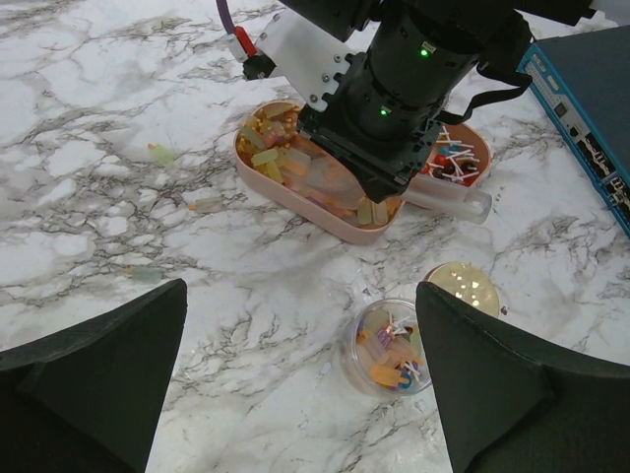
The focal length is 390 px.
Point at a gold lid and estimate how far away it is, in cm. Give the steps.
Location: (463, 280)
Endpoints: (438, 267), (498, 300)
Size in pixels = sqrt((498 - 438)^2 + (300 - 267)^2) = 68 px
Physical size ≈ 7.3 cm
Distance from the camera = focal length * physical size / size in pixels = 390 * 7.3 / 68 = 41.9 cm
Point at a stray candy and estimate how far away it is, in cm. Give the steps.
Location: (162, 155)
Endpoints: (147, 148), (173, 160)
Size in pixels = sqrt((173 - 147)^2 + (160 - 148)^2) = 29 px
Physical size ≈ 3.3 cm
Distance from the camera = focal length * physical size / size in pixels = 390 * 3.3 / 29 = 44.4 cm
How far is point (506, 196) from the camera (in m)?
0.475
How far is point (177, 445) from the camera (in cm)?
33.0
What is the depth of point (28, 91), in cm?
44.2
